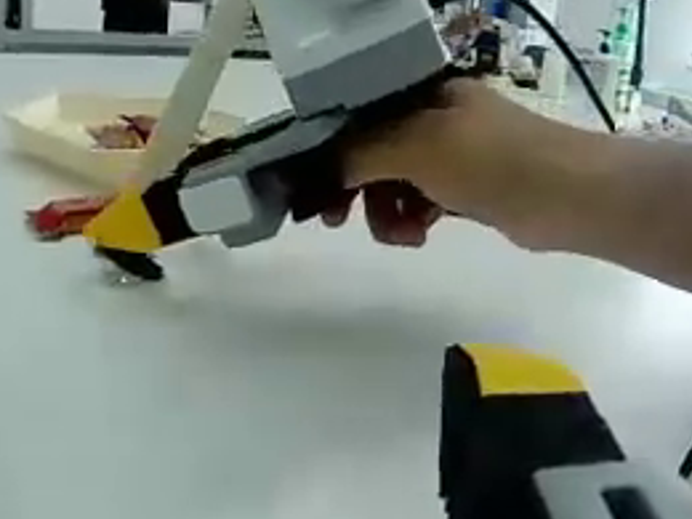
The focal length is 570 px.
Pick the farther one: the spot at column 195, row 11 or the spot at column 163, row 469. the spot at column 195, row 11
Let me check the distance from the spot at column 49, row 41 to the spot at column 389, row 150. roughly 2.15m
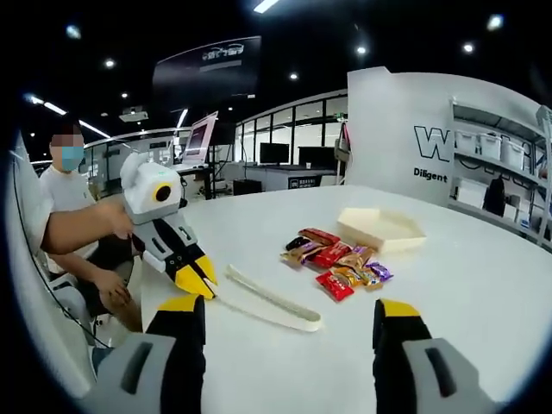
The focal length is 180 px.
Pick the farther one: the spot at column 437, row 270 or the spot at column 194, row 311. the spot at column 437, row 270
Let me check the distance from the spot at column 429, row 201 to the spot at column 395, row 84. roughly 1.83m
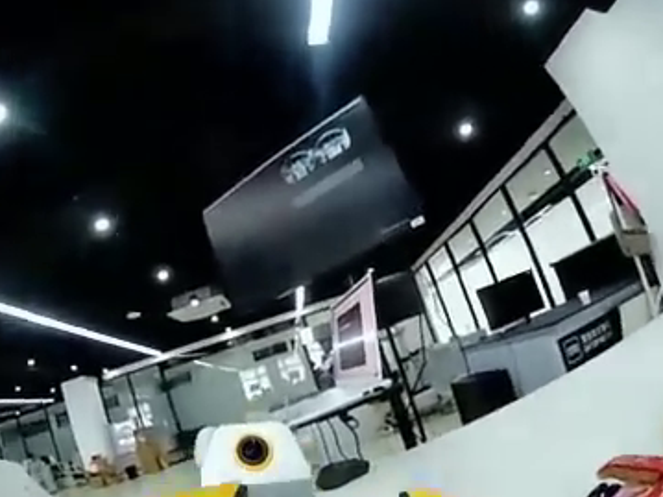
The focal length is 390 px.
Pick the farther one: the spot at column 50, row 370 or the spot at column 338, row 481. the spot at column 50, row 370
Let me check the distance from the spot at column 562, row 189 to the spot at column 50, row 370. roughly 6.75m
